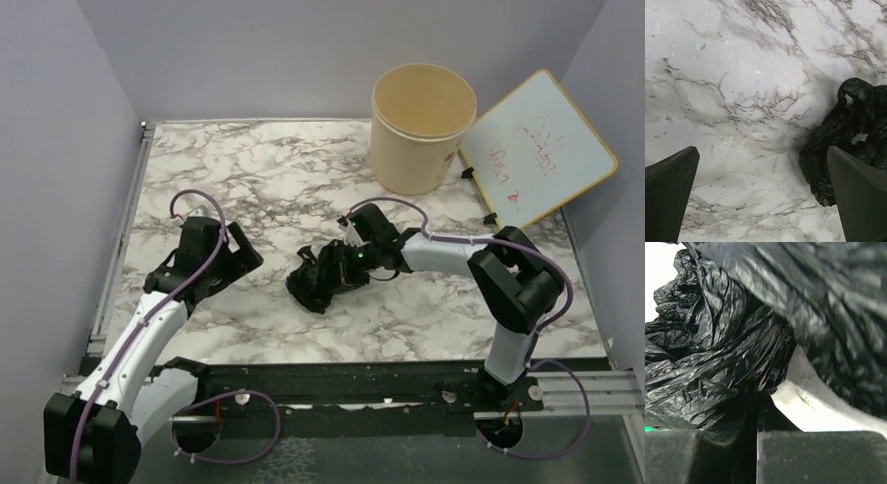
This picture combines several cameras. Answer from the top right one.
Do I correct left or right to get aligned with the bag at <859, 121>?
Right, judging by the image.
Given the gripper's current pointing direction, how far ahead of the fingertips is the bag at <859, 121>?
It's 3.5in.
